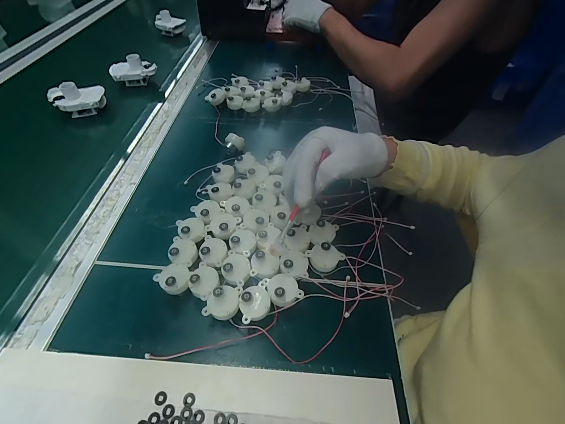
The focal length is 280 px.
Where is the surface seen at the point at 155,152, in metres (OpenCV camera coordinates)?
(-0.214, -0.100, 0.464)

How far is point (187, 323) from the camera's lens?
0.972 feet

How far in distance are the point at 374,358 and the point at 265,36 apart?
0.742m

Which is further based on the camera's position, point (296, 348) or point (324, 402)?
point (296, 348)

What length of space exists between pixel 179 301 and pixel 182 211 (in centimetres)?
12.7

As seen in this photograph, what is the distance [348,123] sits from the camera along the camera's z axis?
539mm

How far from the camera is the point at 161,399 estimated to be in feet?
0.837

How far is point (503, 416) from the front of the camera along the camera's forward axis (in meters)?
0.200

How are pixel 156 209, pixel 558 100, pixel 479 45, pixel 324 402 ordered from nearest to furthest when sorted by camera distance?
1. pixel 324 402
2. pixel 156 209
3. pixel 479 45
4. pixel 558 100

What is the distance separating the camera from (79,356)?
27.4 cm

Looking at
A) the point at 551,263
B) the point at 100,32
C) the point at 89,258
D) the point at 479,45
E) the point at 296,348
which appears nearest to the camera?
the point at 551,263

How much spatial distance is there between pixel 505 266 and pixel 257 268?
0.729 feet

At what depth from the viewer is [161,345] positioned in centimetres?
28.3

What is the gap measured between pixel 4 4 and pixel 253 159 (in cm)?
130.6

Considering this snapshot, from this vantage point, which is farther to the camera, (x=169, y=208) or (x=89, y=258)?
(x=169, y=208)

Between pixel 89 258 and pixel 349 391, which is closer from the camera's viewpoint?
pixel 349 391

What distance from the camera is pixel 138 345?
283 mm

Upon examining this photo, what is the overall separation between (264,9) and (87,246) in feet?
2.263

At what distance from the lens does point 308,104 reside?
55.7 centimetres

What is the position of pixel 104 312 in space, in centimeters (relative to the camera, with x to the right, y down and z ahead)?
(-19.4, 10.8, 30.3)

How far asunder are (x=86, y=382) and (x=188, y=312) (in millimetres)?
104

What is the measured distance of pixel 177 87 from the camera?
60.0 cm

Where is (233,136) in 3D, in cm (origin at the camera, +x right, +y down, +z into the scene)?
(-7.9, -12.1, 44.6)
